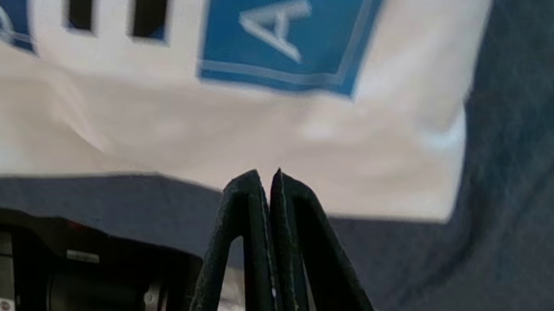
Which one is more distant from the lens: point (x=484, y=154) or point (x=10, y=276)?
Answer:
Point (x=10, y=276) lies farther out.
